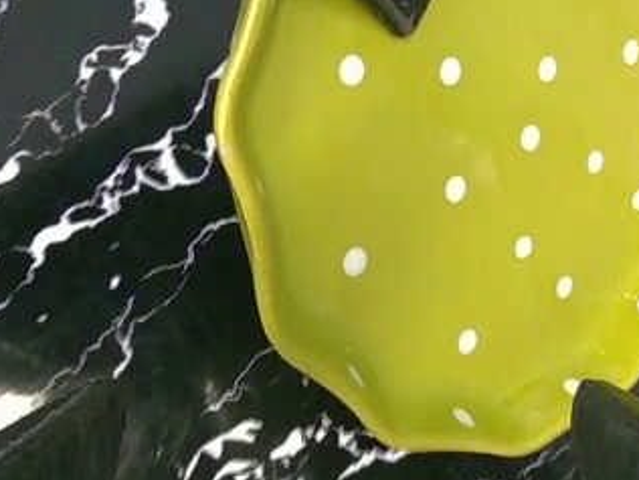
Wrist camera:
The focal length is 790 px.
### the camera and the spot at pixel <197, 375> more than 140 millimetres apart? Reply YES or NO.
YES

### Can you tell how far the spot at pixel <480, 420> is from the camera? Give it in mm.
~232 millimetres

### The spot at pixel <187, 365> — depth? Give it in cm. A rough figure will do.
~31 centimetres

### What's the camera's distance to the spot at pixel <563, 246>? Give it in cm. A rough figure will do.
~25 centimetres

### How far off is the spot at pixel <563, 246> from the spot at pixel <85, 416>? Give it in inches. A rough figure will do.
~7 inches

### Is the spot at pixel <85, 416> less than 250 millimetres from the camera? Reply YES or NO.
YES

